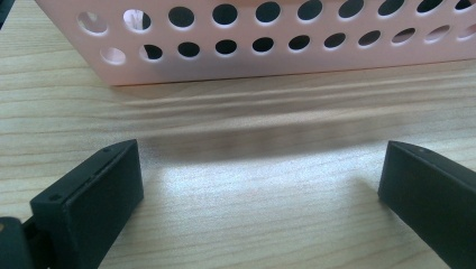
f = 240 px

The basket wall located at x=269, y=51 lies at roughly 13.6 centimeters from the camera.
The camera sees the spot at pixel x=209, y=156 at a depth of 13.1 centimeters.
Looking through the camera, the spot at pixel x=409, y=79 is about 15.5 centimeters away.
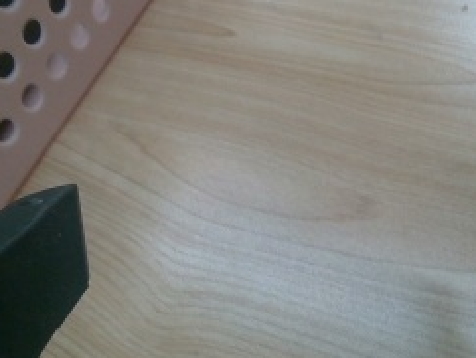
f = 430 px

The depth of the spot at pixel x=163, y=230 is 14.7 centimeters.
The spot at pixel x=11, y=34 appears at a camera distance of 13.6 centimeters.
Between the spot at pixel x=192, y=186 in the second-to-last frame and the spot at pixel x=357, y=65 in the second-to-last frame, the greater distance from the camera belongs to the spot at pixel x=357, y=65 in the second-to-last frame.
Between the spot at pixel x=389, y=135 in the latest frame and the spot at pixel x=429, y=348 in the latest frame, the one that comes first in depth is the spot at pixel x=429, y=348 in the latest frame.
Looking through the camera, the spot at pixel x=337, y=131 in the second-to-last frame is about 13.8 centimeters away.
